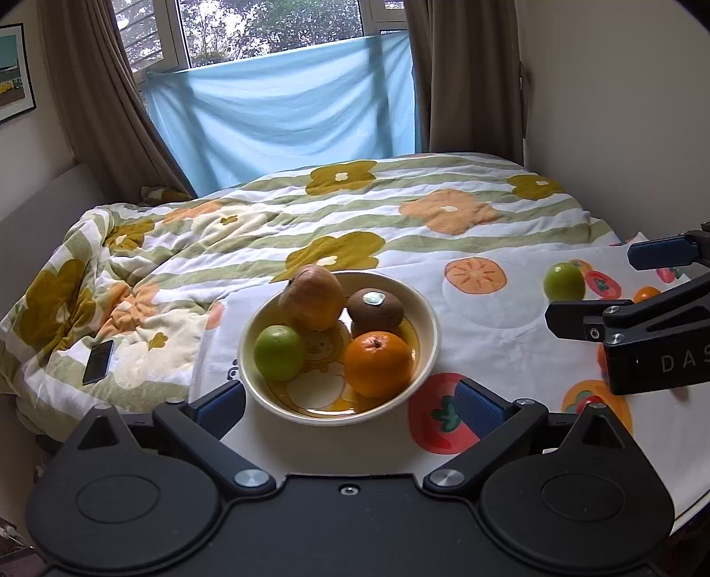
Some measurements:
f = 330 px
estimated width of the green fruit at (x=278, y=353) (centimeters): 4.9
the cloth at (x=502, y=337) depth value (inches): 12.8
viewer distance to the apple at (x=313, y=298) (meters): 0.313
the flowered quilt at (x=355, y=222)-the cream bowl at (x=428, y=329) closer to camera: cream bowl
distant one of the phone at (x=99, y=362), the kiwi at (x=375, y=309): phone
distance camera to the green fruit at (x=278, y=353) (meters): 0.291
